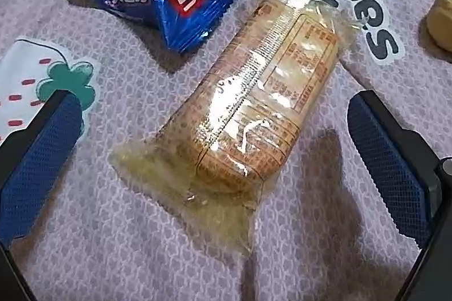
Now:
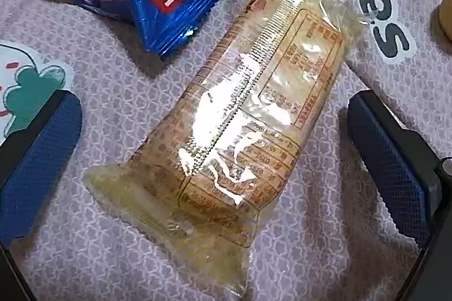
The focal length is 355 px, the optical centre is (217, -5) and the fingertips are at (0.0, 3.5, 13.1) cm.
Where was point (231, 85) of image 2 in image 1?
[241, 75]
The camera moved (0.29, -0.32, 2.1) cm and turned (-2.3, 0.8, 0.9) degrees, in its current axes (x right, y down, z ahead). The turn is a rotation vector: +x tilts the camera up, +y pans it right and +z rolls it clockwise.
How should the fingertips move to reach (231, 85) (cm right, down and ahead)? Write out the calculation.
Match in image 1: (241, 75)
Lens distortion: small
With the camera's turn undone = (241, 75) rotated by (2.3, -0.8, -0.9) degrees = (237, 60)
Disparity in y = 60 - 85 = -25 px
Pixels from centre = 60 - (-5) = 65 px
Depth = (focal length * move down - pixels from centre * move ahead) / disparity = (355 * (-0.32) - 65 * 2.1) / (-25) = (-113.6 - 136.5) / (-25) = -250.1 / (-25) = 10.0 cm
Right of the camera = (x - centre x) * depth / focal length = (231 - 217) * 10.0 / 355 = 0.4 cm
Down from the camera = (y - centre y) * depth / focal length = (85 - (-5)) * 10.0 / 355 = 2.5 cm
Offset = (right, down, depth) - fingertips = (0.4, 2.5, 10.0) - (0.0, 3.5, 13.1) = (0.4, -1.0, -3.1) cm
Is that point where the fingertips would close? maybe
